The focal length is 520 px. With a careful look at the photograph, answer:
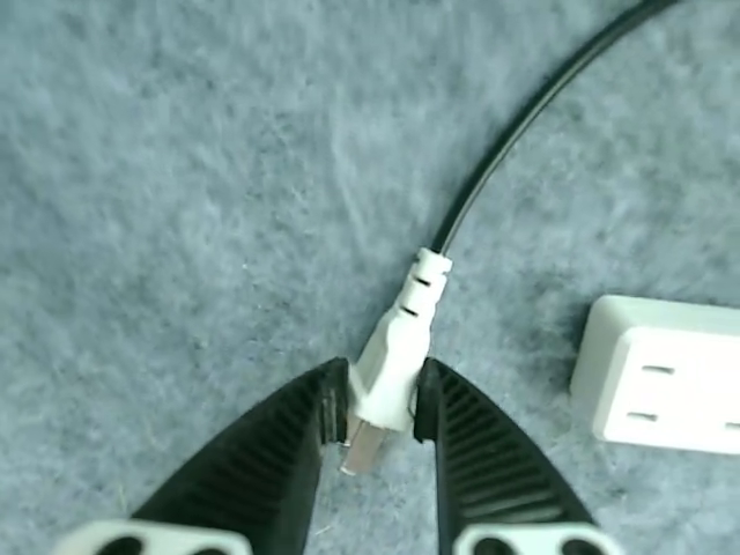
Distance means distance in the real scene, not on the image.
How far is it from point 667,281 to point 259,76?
104 millimetres

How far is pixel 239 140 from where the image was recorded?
0.115 metres

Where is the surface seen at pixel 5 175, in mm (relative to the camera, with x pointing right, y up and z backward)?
(-85, 23, -117)

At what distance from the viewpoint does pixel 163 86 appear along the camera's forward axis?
11.1cm

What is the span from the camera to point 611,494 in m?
0.143

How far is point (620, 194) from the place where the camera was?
11.8 cm

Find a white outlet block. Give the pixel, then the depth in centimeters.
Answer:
(666, 375), 11.0 centimeters

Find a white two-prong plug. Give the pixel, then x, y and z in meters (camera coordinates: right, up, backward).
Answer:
(393, 346), at (0.002, -0.015, -0.116)

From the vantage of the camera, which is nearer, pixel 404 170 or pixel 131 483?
pixel 404 170

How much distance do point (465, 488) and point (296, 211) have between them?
0.225 feet

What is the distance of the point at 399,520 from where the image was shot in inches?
5.75

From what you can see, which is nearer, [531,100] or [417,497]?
[531,100]

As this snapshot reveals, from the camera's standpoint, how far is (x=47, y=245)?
12.2 cm

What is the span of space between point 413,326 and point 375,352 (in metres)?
0.011

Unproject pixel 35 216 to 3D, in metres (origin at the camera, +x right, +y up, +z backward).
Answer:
(-0.080, 0.014, -0.120)

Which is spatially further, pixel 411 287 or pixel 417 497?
pixel 417 497

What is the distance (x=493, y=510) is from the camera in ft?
0.270

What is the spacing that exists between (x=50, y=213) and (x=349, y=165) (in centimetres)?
7.0

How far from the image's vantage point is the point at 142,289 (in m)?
0.125
